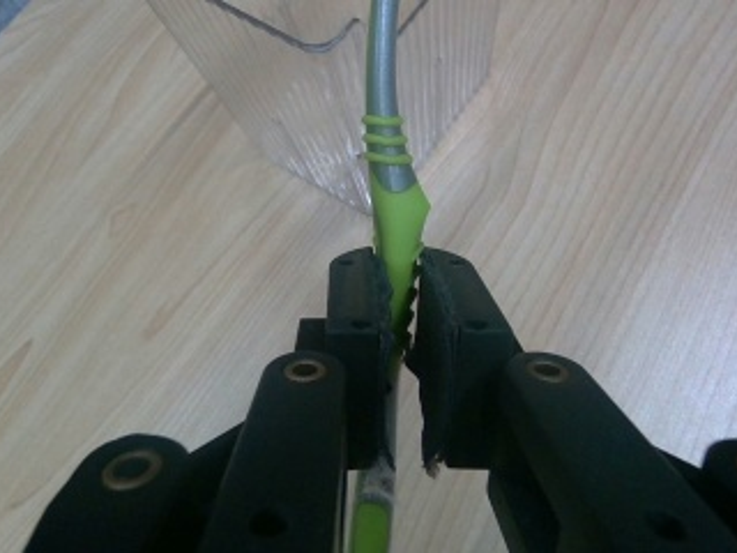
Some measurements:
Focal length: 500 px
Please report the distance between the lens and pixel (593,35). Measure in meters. 0.248 m.
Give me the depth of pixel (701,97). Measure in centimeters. 22.7 cm.
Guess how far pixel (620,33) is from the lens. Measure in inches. 9.7 in.
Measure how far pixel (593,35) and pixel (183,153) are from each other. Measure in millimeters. 217 mm.
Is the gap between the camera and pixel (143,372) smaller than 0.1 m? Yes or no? No.
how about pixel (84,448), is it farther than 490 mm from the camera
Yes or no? No.
